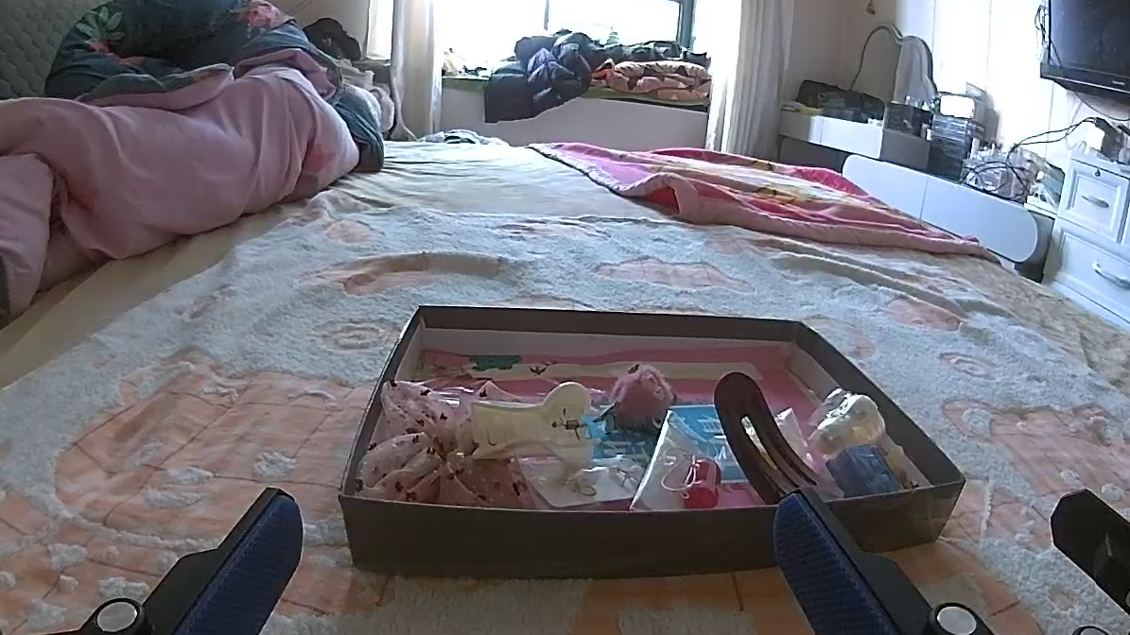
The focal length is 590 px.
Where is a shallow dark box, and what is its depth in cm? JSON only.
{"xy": [401, 539], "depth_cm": 21.9}
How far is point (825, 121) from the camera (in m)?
2.454
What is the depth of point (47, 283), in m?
0.494
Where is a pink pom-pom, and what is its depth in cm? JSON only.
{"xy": [642, 394], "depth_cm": 33.1}
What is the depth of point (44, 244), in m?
0.471
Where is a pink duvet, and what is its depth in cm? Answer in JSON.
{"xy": [60, 185], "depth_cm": 49.3}
